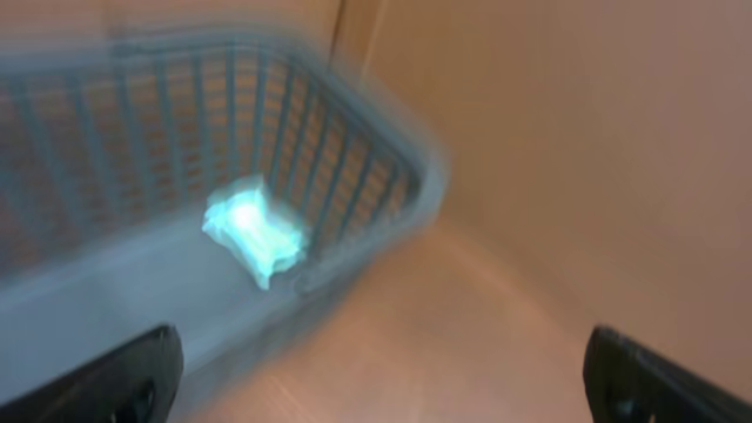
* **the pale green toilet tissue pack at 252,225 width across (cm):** 9.1
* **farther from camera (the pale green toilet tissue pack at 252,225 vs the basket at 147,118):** pale green toilet tissue pack
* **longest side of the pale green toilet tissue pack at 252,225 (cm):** 15.0
